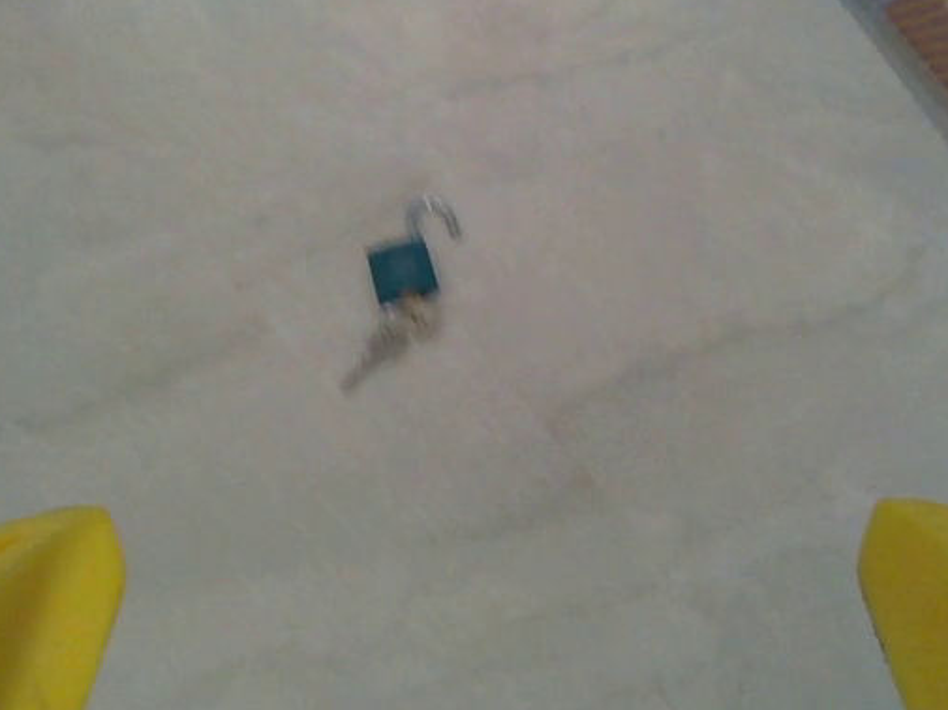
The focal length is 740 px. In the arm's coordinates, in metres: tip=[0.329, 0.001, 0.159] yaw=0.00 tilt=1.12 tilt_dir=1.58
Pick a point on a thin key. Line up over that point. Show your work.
Thin key: at (378, 348)
Where the gripper would land: (497, 705)
Error right in the image ≈ -0.043 m
Error up in the image ≈ 0.119 m
Image right, in the arm's axes = (cos(yaw), sin(yaw)) = (cos(0.00), sin(0.00)) = (1.000, 0.000)
Image up, in the arm's axes = (-sin(yaw), cos(yaw)) = (0.000, 1.000)
Move = error right × image right + error up × image up = -0.043 × (1.000, 0.000) + 0.119 × (0.000, 1.000) = (-0.043, 0.119) m
Goal = tip + move = (0.329, 0.001) + (-0.043, 0.119) = (0.286, 0.120) m
Distance to move = √((-0.043)² + 0.119²) = 0.127 m
Lined up before the move (within 0.02 m)? 0.127 ≥ 0.02, so no
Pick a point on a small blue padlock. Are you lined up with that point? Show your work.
Small blue padlock: at (397, 269)
Where the gripper would land: (497, 705)
Error right in the image ≈ -0.037 m
Error up in the image ≈ 0.149 m
Image right, in the arm's axes = (cos(yaw), sin(yaw)) = (cos(0.00), sin(0.00)) = (1.000, 0.000)
Image up, in the arm's axes = (-sin(yaw), cos(yaw)) = (0.000, 1.000)
Move = error right × image right + error up × image up = -0.037 × (1.000, 0.000) + 0.149 × (0.000, 1.000) = (-0.037, 0.149) m
Goal = tip + move = (0.329, 0.001) + (-0.037, 0.149) = (0.292, 0.150) m
Distance to move = √((-0.037)² + 0.149²) = 0.154 m
Lined up (within 0.02 m)? 0.154 ≥ 0.02, so no
